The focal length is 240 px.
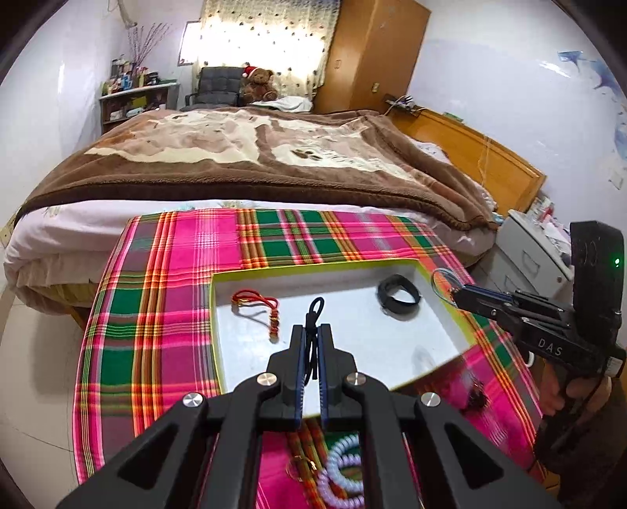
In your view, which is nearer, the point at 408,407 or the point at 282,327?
the point at 408,407

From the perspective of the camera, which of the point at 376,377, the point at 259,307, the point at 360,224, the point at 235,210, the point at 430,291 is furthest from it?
the point at 360,224

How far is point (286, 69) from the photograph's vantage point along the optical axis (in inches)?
72.64

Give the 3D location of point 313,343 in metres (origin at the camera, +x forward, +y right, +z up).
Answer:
(0.119, 0.002, -0.038)

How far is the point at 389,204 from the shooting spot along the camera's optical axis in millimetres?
592

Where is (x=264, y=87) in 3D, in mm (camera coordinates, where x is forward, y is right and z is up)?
(1854, -446, 1801)

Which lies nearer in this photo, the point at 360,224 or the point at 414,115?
the point at 360,224

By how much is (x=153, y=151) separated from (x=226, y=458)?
32.75 inches

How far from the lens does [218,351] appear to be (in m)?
0.183

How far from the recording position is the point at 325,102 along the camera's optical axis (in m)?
1.953

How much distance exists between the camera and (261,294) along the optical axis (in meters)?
0.259

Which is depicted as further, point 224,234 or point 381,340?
point 224,234

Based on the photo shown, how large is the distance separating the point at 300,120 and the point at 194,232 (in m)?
1.534

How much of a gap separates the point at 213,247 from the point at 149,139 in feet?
2.359

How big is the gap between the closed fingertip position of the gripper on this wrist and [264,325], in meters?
0.116

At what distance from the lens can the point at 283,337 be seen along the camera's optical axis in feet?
0.755

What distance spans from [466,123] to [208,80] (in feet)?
7.381

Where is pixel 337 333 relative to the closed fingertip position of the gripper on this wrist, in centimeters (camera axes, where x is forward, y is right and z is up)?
(11.7, 2.9, -3.3)

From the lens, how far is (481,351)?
26.6cm

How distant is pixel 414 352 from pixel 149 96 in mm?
2635

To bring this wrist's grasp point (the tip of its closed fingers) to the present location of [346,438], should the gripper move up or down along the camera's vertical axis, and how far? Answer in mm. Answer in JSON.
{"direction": "down", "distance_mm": 107}

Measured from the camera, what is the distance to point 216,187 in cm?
45.7

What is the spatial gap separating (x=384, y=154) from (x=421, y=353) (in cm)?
128.1

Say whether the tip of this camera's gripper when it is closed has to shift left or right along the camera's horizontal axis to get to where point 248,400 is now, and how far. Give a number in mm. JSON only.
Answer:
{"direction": "left", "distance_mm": 20}

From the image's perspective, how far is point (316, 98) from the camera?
2.113 m

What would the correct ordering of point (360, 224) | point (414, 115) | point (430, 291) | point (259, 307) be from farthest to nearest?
1. point (414, 115)
2. point (360, 224)
3. point (430, 291)
4. point (259, 307)

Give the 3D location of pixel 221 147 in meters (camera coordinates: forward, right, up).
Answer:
(0.718, -0.307, 0.425)
